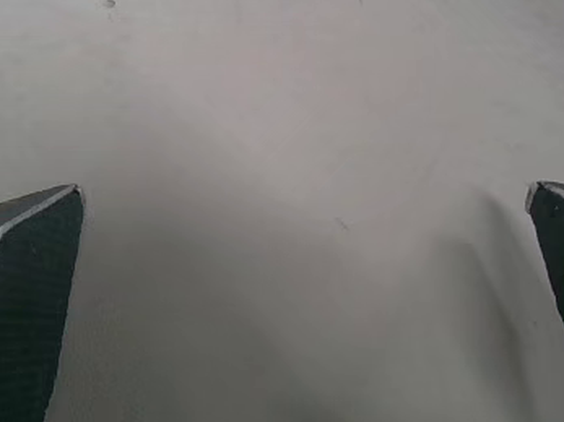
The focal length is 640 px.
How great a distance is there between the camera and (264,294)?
103 mm

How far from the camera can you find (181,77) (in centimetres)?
12.3

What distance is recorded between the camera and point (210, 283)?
10.3 centimetres

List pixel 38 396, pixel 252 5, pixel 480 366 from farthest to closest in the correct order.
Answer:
pixel 252 5 > pixel 480 366 > pixel 38 396

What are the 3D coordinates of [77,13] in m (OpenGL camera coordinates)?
(-0.042, 0.041, -0.127)

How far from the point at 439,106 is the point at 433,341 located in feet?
0.160

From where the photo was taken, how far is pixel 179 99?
0.120 m

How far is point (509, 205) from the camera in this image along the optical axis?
118 mm

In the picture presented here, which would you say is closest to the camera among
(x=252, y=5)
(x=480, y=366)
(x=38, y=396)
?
(x=38, y=396)

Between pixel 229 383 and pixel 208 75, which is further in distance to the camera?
pixel 208 75

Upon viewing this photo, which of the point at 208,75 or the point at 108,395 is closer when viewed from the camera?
the point at 108,395

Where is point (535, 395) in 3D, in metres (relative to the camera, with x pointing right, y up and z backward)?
(0.038, -0.028, -0.100)

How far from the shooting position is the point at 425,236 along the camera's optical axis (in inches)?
4.41

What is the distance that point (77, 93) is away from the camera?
0.118m

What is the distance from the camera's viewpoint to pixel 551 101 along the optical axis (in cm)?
13.2

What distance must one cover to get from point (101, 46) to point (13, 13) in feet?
0.065

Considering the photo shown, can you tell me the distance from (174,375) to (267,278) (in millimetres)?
21

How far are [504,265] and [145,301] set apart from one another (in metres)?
0.060

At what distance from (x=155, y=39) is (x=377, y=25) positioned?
4.8 centimetres

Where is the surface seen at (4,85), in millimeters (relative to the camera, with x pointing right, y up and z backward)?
(-52, 24, -116)

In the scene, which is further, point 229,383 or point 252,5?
point 252,5

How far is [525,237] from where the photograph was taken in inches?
4.50

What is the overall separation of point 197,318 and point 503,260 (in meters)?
0.053
